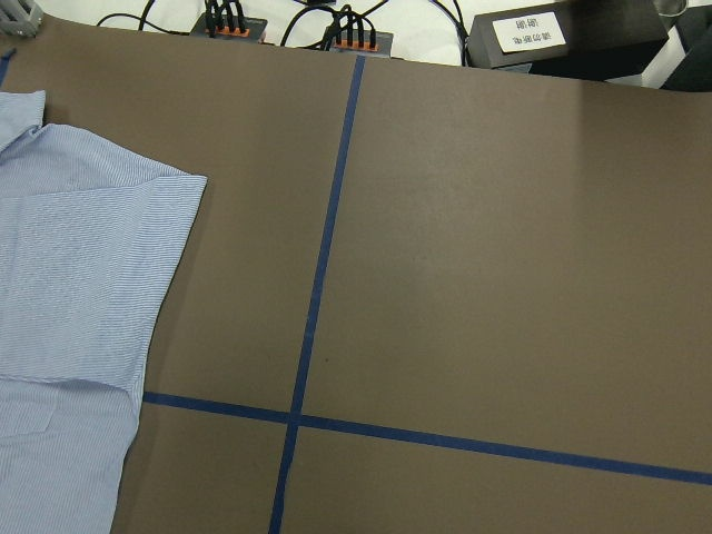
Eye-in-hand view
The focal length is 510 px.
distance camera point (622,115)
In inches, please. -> 21.9 in
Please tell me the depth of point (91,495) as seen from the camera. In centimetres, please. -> 44.6 cm
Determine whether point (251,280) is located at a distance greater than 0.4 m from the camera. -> yes
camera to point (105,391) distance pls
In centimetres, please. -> 47.2 cm
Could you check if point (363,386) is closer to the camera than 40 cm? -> no
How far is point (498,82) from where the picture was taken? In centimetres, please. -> 56.9 cm
